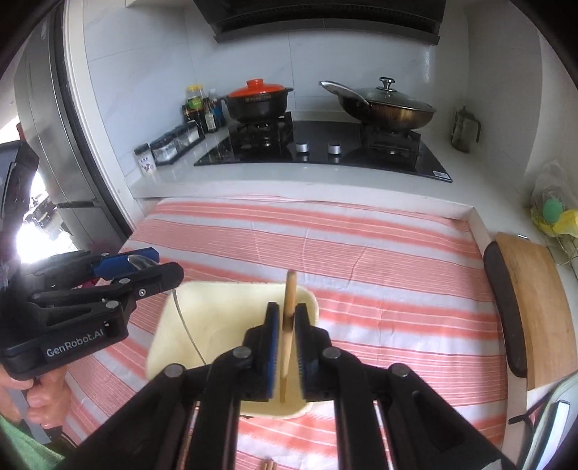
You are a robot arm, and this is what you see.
What's the depth of pixel 397,353 in this frame? Give it in centimetres. Leave out the unit.
25.8

Straight-line distance, pixel 182,108 to the spoon near 139,260? Give it in centimetres. Leave out the unit.
96.1

hey which is further back, pixel 182,108 or the wooden chopstick near 289,293
pixel 182,108

Camera-to-pixel 460,170 range? Give it in centimetres. Leave out the unit.
50.0

